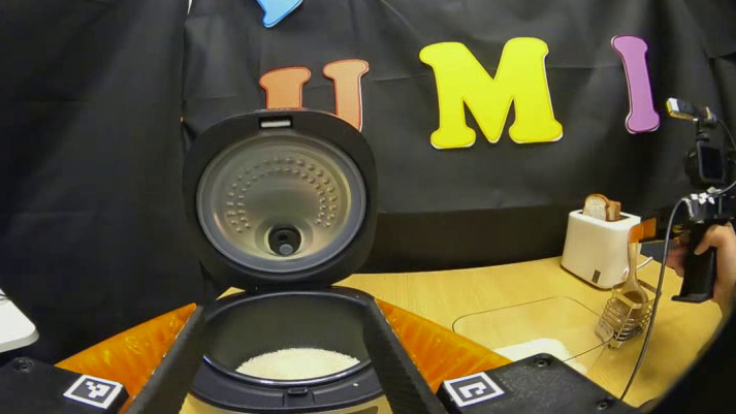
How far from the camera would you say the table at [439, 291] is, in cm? About 69.8 cm.
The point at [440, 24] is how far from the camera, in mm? About 688 mm.
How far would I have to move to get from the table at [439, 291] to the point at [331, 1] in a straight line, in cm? About 88.9 cm.
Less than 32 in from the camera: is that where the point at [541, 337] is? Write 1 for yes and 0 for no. 1
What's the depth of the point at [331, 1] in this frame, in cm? About 74.8 cm.
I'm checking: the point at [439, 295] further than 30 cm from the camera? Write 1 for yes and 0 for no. 1
